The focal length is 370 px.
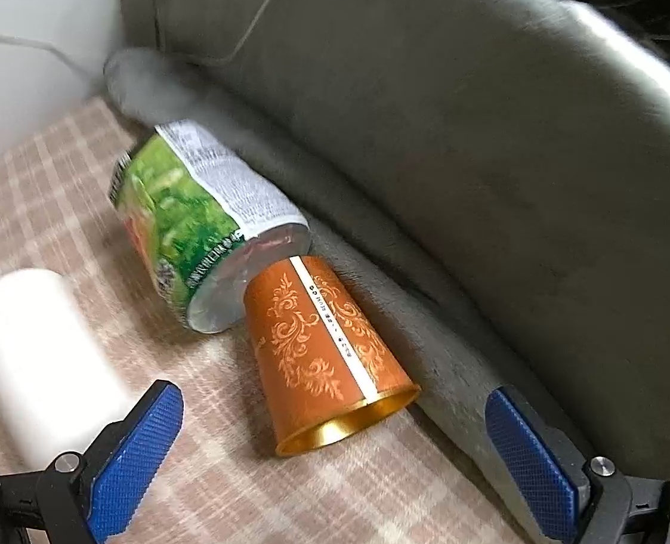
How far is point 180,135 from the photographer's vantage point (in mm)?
195

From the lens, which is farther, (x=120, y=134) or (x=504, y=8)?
(x=120, y=134)

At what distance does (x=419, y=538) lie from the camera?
17.3 centimetres

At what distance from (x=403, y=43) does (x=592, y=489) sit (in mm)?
161

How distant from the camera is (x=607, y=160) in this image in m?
0.09

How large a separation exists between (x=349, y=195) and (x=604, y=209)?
0.477 feet

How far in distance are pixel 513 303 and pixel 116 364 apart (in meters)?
0.23

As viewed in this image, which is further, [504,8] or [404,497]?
[404,497]

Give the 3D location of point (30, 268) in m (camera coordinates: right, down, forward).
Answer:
(-0.228, -0.005, 0.207)

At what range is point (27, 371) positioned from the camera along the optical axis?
120mm

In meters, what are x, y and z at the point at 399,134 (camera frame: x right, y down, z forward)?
(0.030, -0.063, 0.159)

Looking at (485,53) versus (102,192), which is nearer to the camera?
(485,53)

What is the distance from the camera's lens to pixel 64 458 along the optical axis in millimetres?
61

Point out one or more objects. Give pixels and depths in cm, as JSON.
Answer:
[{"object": "grey cushion", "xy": [509, 174], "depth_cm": 12.6}, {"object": "orange patterned cup", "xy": [324, 353], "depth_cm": 16.6}, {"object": "green-labelled carton", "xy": [193, 228], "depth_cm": 15.9}]

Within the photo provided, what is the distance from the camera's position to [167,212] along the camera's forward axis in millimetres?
161

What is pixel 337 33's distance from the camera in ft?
0.49

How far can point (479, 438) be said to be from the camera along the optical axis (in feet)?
0.55

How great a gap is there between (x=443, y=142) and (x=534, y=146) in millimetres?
42
